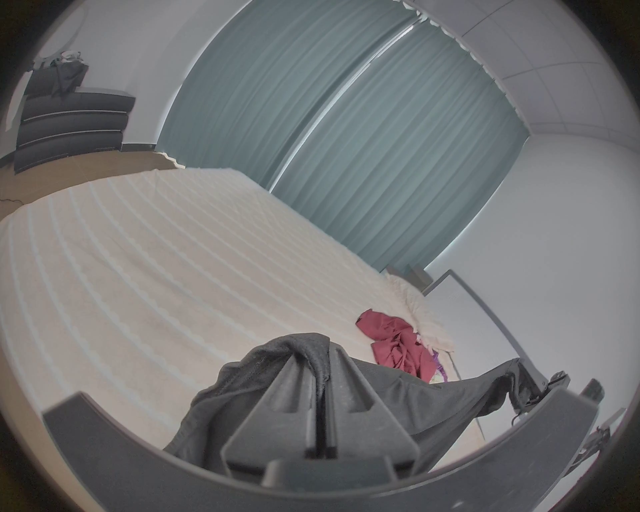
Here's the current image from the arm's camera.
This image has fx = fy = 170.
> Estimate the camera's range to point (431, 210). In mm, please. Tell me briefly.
The camera is separated from point (431, 210) by 1486 millimeters.
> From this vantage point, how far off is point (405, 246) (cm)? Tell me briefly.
From where the picture was taken, point (405, 246) is about 167.7 centimeters away.
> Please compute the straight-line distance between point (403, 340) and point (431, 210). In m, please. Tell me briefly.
Going straight from point (403, 340) to point (431, 210) covers 1.396 meters.
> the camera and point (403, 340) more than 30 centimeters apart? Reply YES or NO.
YES
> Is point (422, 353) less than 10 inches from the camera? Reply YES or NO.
NO
